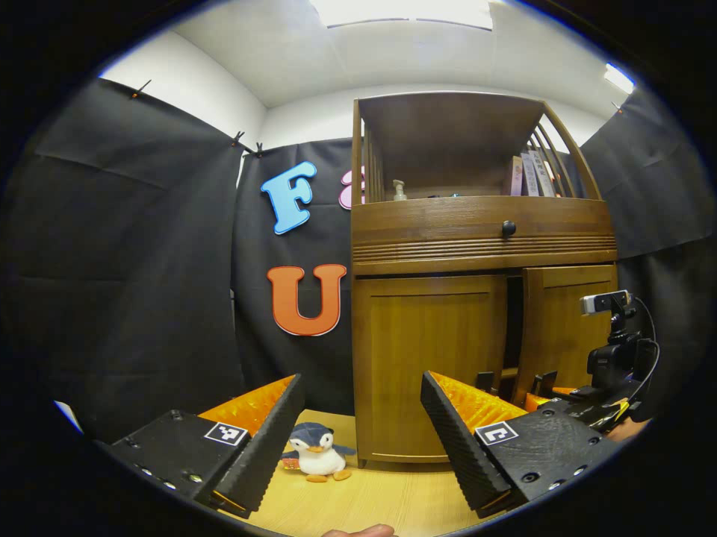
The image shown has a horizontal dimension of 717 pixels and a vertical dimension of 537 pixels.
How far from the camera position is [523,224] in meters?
0.336

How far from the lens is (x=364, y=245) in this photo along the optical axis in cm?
40.6

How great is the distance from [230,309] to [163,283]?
0.288 metres

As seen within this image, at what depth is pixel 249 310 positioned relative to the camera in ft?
2.737

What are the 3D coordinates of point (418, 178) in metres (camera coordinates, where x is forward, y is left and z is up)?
(0.828, -0.225, 0.389)

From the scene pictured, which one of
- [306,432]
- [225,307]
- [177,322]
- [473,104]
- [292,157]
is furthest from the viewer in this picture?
[292,157]

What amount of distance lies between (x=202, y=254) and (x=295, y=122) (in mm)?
1529

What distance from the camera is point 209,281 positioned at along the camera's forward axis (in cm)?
73.3

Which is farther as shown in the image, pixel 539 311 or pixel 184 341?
pixel 184 341

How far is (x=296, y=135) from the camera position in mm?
1522

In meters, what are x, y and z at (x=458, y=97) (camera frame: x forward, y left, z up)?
(0.470, -0.278, 0.563)

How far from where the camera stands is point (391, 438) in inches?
15.20

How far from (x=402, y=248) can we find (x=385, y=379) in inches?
10.50

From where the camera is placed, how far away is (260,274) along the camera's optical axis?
0.860 m

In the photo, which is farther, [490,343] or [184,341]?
[184,341]

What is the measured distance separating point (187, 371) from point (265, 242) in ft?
2.064

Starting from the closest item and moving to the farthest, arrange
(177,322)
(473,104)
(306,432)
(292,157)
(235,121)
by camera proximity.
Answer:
(306,432) < (473,104) < (177,322) < (292,157) < (235,121)

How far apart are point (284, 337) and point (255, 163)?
35.16 inches

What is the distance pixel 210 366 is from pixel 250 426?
804 millimetres

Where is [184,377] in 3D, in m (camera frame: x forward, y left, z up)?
(0.545, 0.576, -0.401)

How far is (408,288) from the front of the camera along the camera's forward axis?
0.379 meters

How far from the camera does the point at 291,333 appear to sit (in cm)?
83.4

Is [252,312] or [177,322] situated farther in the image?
[252,312]
